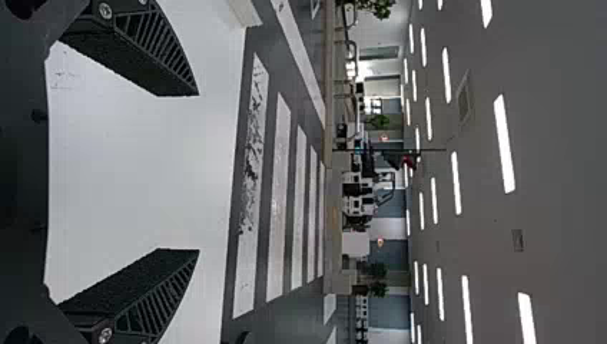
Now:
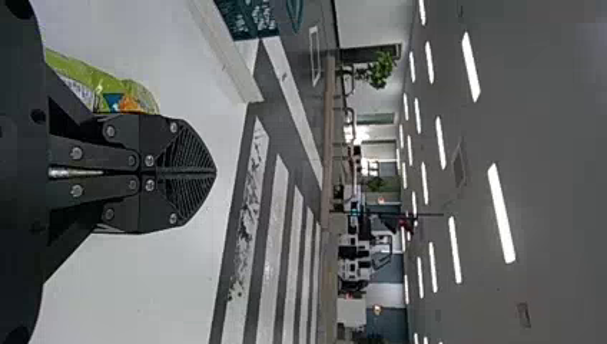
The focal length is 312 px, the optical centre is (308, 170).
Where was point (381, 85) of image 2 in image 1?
[385, 14]
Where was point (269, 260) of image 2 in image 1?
[276, 197]
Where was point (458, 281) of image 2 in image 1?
[458, 213]
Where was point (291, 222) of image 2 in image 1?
[295, 161]
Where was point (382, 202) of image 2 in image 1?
[386, 140]
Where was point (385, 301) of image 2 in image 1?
[388, 234]
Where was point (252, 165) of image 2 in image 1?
[254, 104]
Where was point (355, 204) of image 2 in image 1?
[359, 142]
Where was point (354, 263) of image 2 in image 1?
[358, 199]
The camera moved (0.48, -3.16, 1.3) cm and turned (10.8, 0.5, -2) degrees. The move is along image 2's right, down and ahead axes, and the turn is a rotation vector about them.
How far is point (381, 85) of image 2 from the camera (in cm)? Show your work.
Same point in image 1: (385, 14)
Lens distortion: small
Corrected for the turn = (385, 14) rotated by (-10.8, -0.5, 2) degrees = (381, 85)
Disparity in x = 381 − 381 = 0 px, too small to triangulate
Depth ≈ 851.7 cm
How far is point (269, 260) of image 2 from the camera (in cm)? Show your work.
Same point in image 1: (276, 197)
Lens distortion: small
Corrected for the turn = (276, 197) rotated by (-10.8, -0.5, 2) degrees = (270, 257)
Disparity in y = 257 − 260 = -3 px, too small to triangulate
Depth ≈ 325.9 cm
